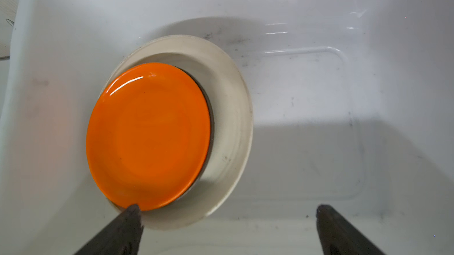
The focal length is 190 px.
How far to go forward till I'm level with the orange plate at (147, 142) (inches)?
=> Roughly 4.6 inches.
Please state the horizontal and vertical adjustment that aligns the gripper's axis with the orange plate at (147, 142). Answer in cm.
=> You'd move 8.7 centimeters to the left and 4.7 centimeters down.
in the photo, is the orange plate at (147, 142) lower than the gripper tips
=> No.
